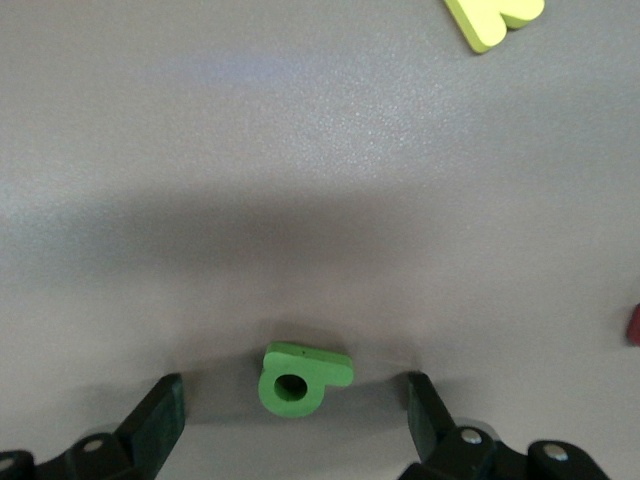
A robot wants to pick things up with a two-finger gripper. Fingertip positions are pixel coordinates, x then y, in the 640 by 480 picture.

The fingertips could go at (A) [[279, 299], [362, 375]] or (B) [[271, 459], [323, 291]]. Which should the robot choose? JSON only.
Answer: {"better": "B", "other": "slips"}

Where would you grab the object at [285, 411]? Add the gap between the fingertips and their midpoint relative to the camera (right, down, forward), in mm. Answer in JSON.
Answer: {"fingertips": [[234, 336], [356, 411]], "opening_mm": 53, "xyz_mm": [-9, 48, 139]}

